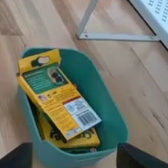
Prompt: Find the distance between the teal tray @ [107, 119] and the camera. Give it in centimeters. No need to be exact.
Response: Depth: 34 centimeters.

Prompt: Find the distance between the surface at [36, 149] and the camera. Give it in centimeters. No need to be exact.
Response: Depth: 30 centimeters.

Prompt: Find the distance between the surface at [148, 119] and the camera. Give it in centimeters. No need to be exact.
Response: Depth: 44 centimeters.

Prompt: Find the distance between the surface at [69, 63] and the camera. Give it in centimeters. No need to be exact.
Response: Depth: 38 centimeters.

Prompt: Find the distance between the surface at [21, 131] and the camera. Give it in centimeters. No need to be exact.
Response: Depth: 32 centimeters.

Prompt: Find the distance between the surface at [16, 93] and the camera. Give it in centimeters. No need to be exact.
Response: Depth: 36 centimeters.

